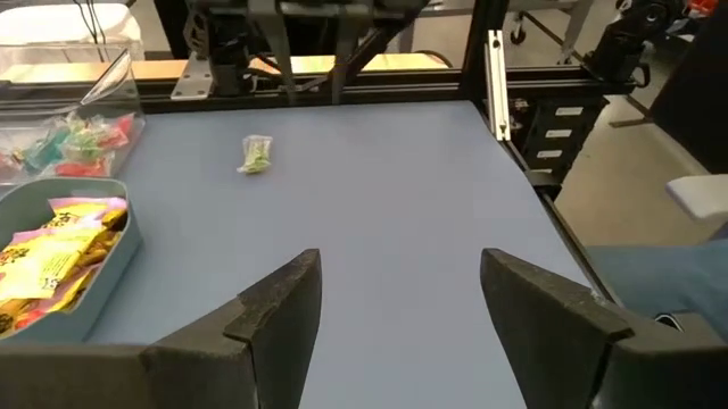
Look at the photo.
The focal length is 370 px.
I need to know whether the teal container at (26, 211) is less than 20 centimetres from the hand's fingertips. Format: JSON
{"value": false}

